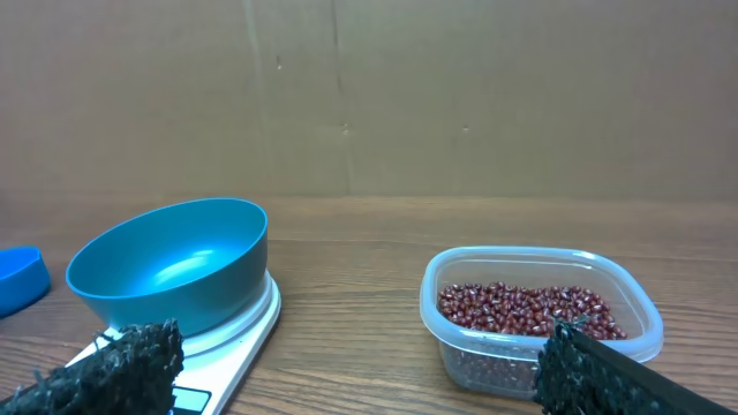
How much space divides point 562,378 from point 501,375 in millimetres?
192

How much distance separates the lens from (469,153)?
58.2 cm

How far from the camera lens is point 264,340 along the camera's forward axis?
0.352 m

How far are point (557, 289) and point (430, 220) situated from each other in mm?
240

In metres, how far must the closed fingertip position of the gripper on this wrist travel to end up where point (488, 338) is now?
0.173

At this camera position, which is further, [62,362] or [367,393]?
[62,362]

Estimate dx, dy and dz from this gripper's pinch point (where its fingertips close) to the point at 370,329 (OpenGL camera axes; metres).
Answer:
(0.005, -0.083, -0.261)

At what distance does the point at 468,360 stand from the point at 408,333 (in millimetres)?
97

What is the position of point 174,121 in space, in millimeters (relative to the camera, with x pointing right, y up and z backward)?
(-343, 151, -667)

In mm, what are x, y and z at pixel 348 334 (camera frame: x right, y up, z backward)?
(-16, -122, -352)

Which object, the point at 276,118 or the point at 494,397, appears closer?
the point at 494,397

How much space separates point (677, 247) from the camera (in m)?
0.434

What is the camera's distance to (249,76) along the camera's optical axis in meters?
0.607

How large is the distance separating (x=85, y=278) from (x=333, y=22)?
0.447 meters

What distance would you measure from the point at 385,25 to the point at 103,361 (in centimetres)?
55.3

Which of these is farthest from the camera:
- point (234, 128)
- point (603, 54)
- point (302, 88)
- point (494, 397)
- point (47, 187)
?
point (47, 187)

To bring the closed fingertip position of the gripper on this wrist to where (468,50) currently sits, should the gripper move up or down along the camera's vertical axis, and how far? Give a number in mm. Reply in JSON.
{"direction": "up", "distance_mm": 254}

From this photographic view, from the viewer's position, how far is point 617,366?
7.1 centimetres

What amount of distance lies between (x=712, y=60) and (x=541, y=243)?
318mm

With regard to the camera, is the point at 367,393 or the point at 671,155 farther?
the point at 671,155

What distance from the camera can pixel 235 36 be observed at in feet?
1.918

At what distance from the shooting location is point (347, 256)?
1.564ft

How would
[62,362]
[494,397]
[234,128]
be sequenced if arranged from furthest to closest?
[234,128], [62,362], [494,397]

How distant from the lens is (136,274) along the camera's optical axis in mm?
373

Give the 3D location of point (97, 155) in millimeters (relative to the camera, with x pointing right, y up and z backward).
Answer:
(-530, 100, -732)

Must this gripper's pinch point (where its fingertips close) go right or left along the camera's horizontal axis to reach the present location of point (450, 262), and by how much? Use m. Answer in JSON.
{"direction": "right", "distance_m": 0.075}

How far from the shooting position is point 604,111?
0.518 metres
